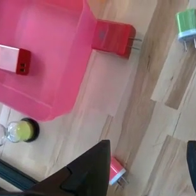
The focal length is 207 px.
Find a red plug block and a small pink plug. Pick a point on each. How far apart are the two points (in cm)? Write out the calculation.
Red plug block: at (113, 38), depth ≈ 30.3 cm
Small pink plug: at (116, 172), depth ≈ 31.3 cm
Offset in the image plane ≈ 19.9 cm
Depth offset = 31.3 − 30.3 = 1.0 cm
Total distance = √(offset in the image plane² + depth offset²) = √(19.9² + 1.0²) = 19.9 cm
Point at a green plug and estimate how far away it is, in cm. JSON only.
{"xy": [188, 23], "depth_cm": 26.9}
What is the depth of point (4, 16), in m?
0.387
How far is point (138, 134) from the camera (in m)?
0.328
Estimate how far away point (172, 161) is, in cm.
31.5
